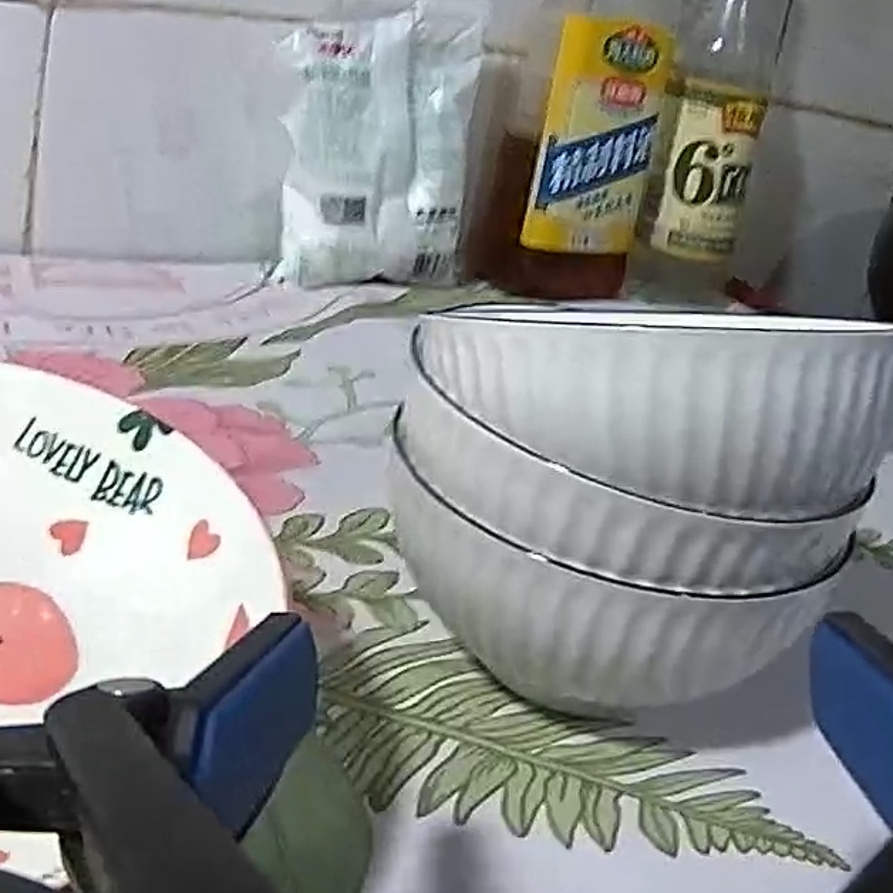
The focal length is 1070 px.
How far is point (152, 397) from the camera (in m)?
0.375
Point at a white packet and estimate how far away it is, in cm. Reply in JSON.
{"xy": [381, 120], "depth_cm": 51.8}
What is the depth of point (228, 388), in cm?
39.8
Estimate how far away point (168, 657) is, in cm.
20.5
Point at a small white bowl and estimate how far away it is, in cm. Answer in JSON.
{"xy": [688, 408], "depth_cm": 20.1}
